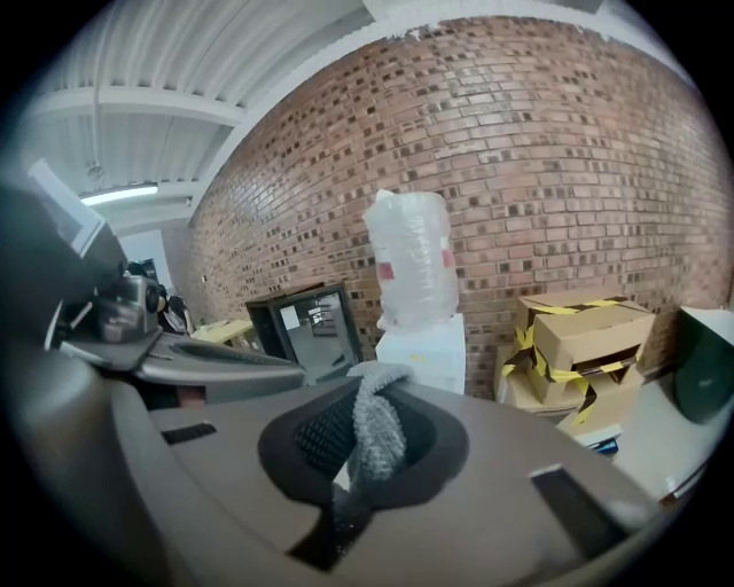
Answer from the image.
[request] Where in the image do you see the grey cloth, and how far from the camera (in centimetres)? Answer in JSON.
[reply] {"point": [377, 441], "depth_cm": 6.1}
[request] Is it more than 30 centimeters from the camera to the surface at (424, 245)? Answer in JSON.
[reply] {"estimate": true}
